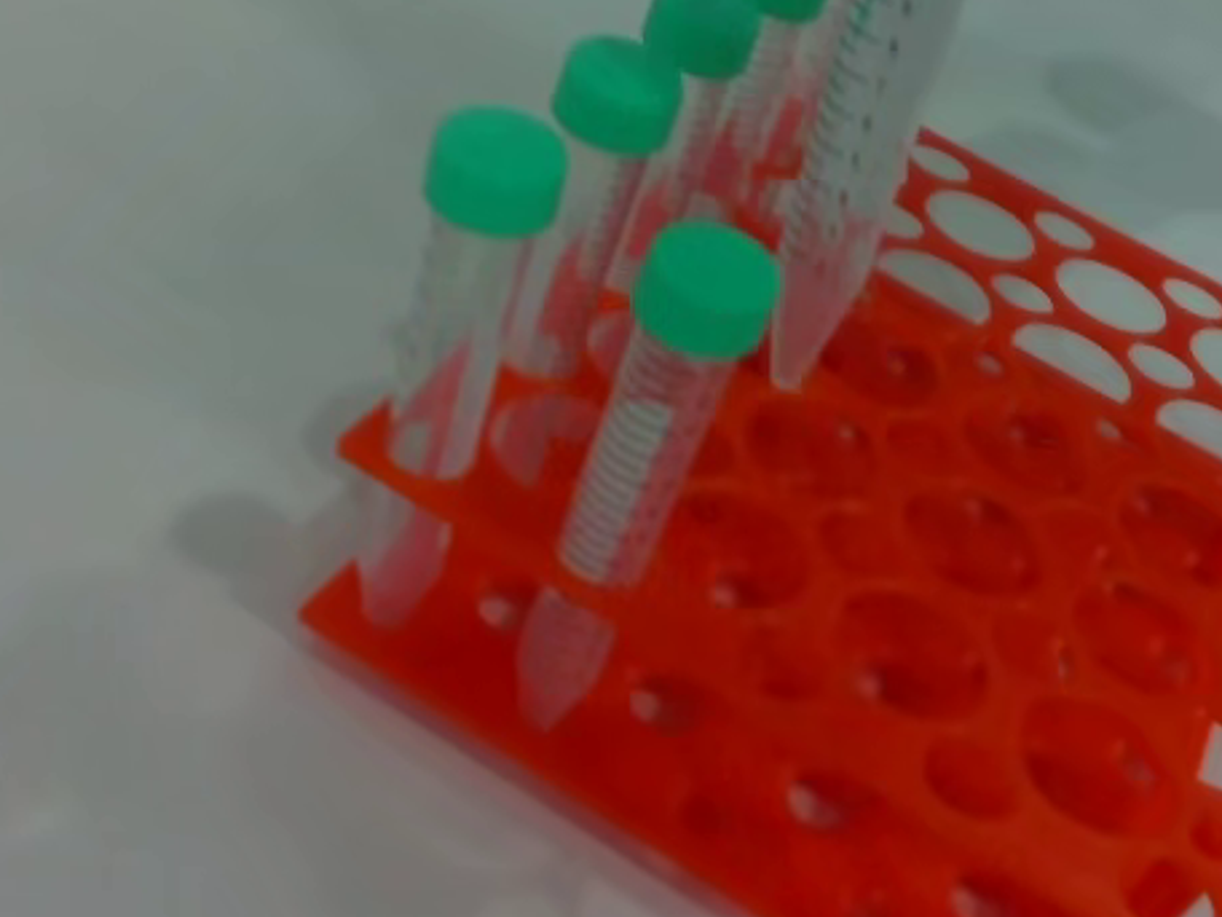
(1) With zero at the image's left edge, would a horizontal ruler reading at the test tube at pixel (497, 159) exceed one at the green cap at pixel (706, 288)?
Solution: No
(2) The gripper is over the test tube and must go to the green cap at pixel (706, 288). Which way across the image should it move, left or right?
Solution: Right
